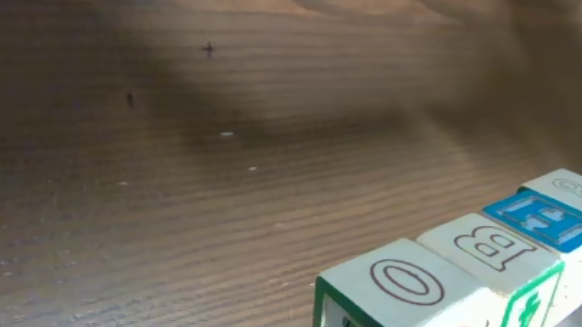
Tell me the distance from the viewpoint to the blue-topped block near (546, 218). About 5.0 inches
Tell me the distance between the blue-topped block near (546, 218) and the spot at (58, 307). About 6.3 inches
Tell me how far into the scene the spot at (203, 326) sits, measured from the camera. About 7.3 inches
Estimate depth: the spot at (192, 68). About 7.8 inches
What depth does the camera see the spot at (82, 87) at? About 7.0 inches
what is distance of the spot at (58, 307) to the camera About 6.5 inches
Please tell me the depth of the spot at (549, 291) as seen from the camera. About 4.4 inches
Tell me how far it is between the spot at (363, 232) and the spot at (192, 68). About 4.2 inches
